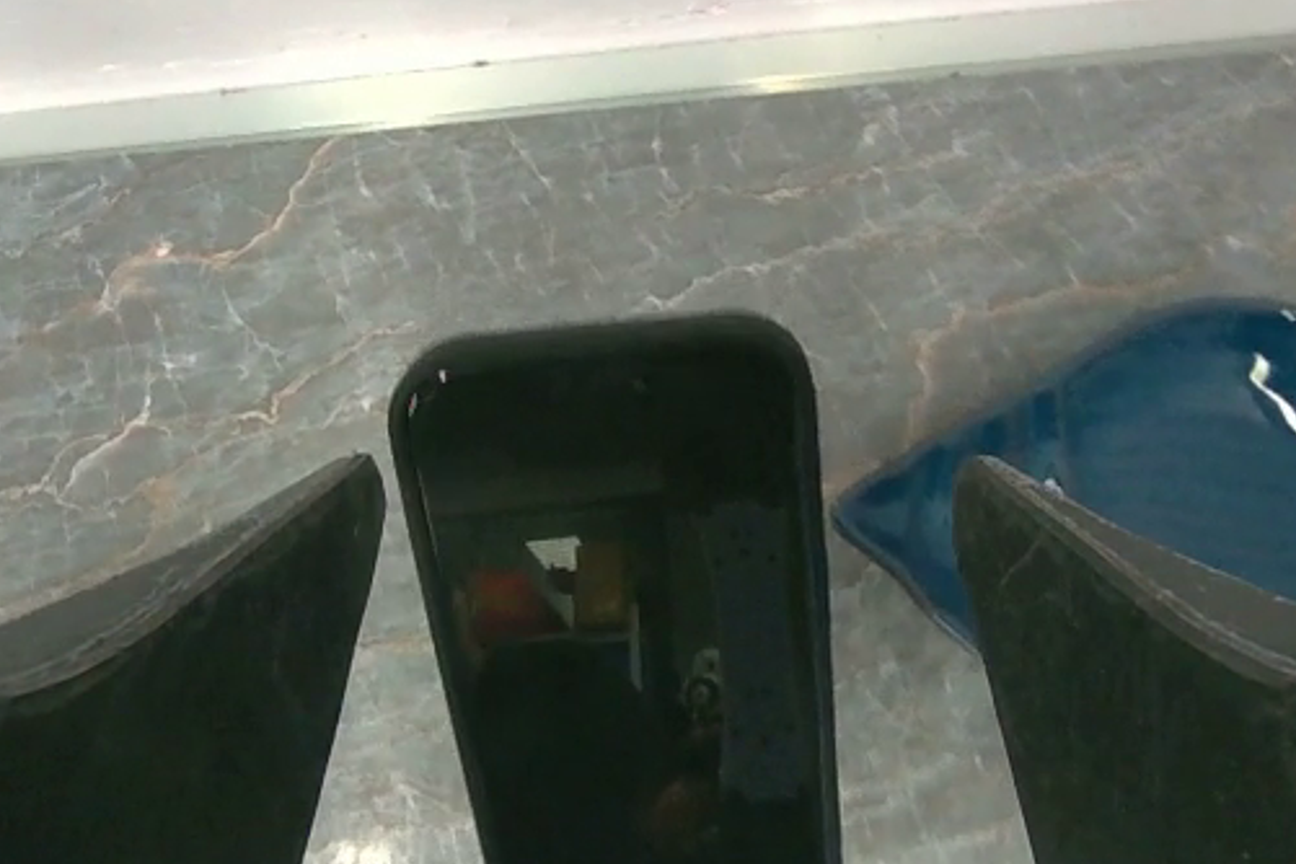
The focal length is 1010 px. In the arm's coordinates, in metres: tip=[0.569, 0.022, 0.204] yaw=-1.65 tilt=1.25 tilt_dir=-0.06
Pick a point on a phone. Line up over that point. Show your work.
Phone: at (611, 482)
Where the gripper would land: (680, 529)
Gap right in the picture ≈ -0.012 m
Gap up in the picture ≈ 0.007 m
Picture right, in the arm's axes = (cos(yaw), sin(yaw)) = (cos(-1.65), sin(-1.65)) = (-0.079, -0.997)
Picture up, in the arm's axes = (-sin(yaw), cos(yaw)) = (0.997, -0.079)
Move = gap right × picture right + gap up × picture up = -0.012 × (-0.079, -0.997) + 0.007 × (0.997, -0.079) = (0.008, 0.011) m
Goal = tip + move = (0.569, 0.022) + (0.008, 0.011) = (0.577, 0.033) m
Distance to move = √(0.008² + 0.011²) = 0.014 m
Lined up already (within 0.02 m)? 0.014 < 0.02, so yes
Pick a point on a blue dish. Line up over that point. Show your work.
Blue dish: at (1237, 433)
Where the gripper would land: (680, 529)
Gap right in the picture ≈ 0.160 m
Gap up in the picture ≈ 0.051 m
Picture right, in the arm's axes = (cos(yaw), sin(yaw)) = (cos(-1.65), sin(-1.65)) = (-0.079, -0.997)
Picture up, in the arm's axes = (-sin(yaw), cos(yaw)) = (0.997, -0.079)
Move = gap right × picture right + gap up × picture up = 0.160 × (-0.079, -0.997) + 0.051 × (0.997, -0.079) = (0.038, -0.164) m
Goal = tip + move = (0.569, 0.022) + (0.038, -0.164) = (0.607, -0.142) m
Distance to move = √(0.038² + (-0.164)²) = 0.168 m
Lined up already (within 0.02 m)? 0.168 ≥ 0.02, so no
